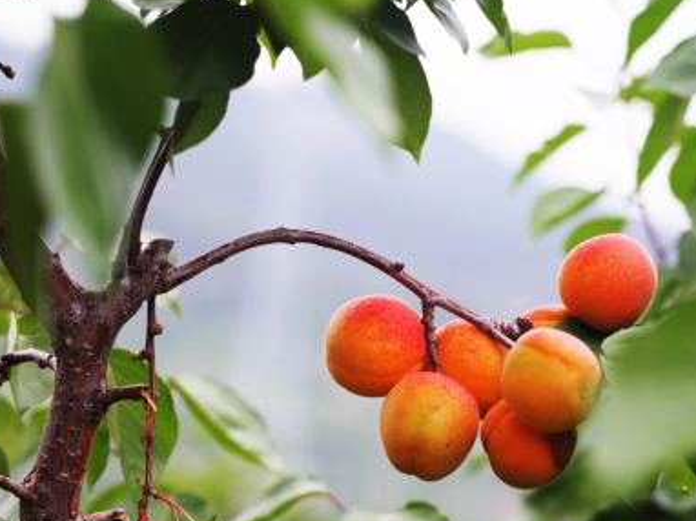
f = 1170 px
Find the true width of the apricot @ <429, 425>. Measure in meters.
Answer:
0.045
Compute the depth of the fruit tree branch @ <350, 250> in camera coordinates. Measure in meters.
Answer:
0.538
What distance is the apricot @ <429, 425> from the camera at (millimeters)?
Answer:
530
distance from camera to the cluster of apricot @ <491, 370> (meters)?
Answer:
0.570
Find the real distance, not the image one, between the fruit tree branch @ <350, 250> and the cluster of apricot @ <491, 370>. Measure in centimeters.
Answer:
9.4
